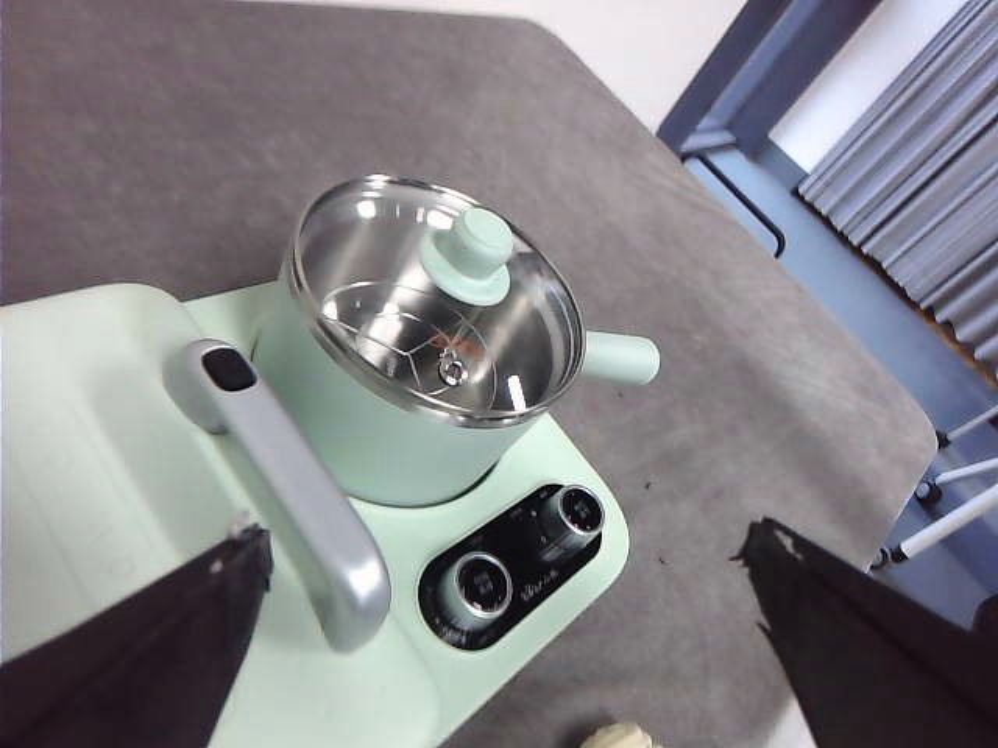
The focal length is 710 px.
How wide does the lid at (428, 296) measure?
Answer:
Around 10.2 cm
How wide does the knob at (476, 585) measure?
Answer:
Around 3.7 cm
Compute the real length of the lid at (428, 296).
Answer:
Around 15.2 cm
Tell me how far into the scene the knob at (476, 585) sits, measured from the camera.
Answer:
Around 34.5 cm
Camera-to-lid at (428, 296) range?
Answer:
Around 34.5 cm
